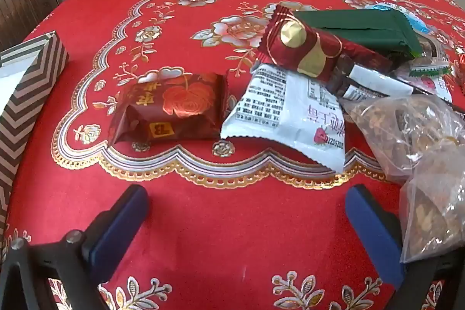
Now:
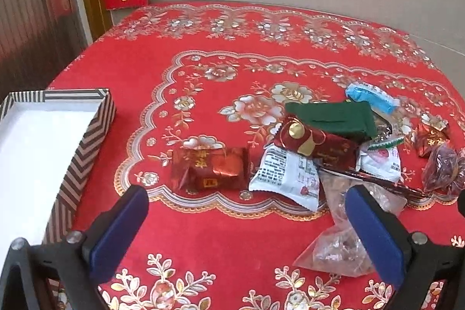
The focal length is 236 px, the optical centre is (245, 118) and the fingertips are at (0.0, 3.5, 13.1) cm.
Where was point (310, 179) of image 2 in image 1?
[328, 116]
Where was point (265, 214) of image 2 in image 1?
[255, 180]
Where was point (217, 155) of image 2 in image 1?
[174, 85]
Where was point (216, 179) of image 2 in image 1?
[170, 123]
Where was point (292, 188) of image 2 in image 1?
[298, 132]
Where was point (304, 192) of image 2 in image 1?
[321, 139]
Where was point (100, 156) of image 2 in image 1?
[43, 114]
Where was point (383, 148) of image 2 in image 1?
[427, 76]
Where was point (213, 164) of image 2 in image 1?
[164, 99]
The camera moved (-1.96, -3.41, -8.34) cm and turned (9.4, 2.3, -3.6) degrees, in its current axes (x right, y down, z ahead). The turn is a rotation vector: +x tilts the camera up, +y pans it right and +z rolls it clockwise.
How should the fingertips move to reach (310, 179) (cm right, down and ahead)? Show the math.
Same point in image 1: (328, 116)
Lens distortion: too large to triangulate
Depth ~ 20.2 cm
Right of the camera ~ 5.8 cm
Down from the camera ~ 5.5 cm
From the fingertips = (right, down, depth) - fingertips = (5.8, 5.5, 20.2) - (0.0, 3.5, 13.1) = (5.8, 2.0, 7.1) cm
Would the fingertips close on that exact spot? no
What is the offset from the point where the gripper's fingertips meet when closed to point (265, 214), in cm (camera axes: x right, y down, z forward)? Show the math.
Same point in image 1: (255, 180)
Lens distortion: small
With the camera's turn undone = (255, 180) rotated by (-9.4, -2.3, 3.6) degrees = (240, 224)
Shift in x = 240 - 265 = -25 px
Pixels from centre = 240 - 245 = -5 px
Depth = (focal length * move right - pixels from centre * move ahead) / shift = (236 * (-1.96) - (-5) * (-8.34)) / (-25) = (-462.56 - 41.7) / (-25) = -504.26 / (-25) = 20.2 cm
Right of the camera ~ 1.8 cm
Down from the camera ~ 8.8 cm
From the fingertips = (right, down, depth) - fingertips = (1.8, 8.8, 20.2) - (0.0, 3.5, 13.1) = (1.8, 5.3, 7.1) cm
Would the fingertips close on that exact spot? no
